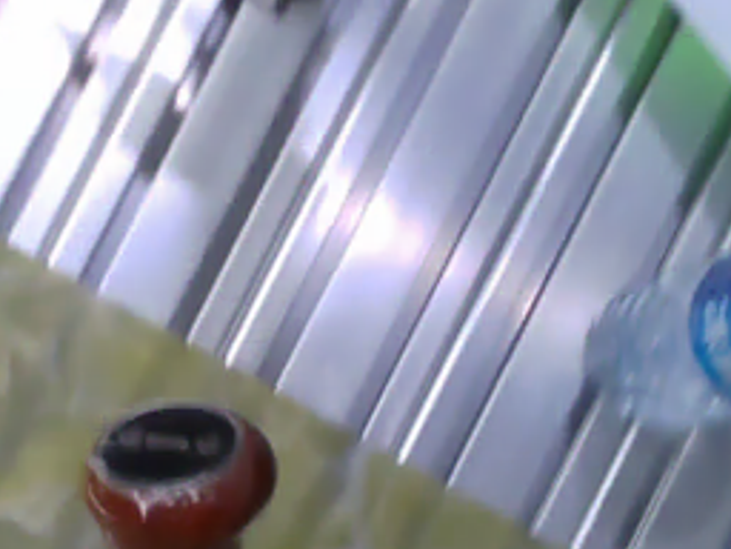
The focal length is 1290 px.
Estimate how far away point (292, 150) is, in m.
0.514
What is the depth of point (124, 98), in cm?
50.7
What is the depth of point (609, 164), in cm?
52.7
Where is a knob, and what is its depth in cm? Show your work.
Position in the image: (184, 461)
Opposite edges: (88, 509), (238, 548)
Span in the image = √((238 - 88)² + (548 - 509)²) = 155 px
True span ≈ 3.7 cm
Depth = focal length · true span / span in the image = 1290 · 3.7 / 155 = 30.8 cm
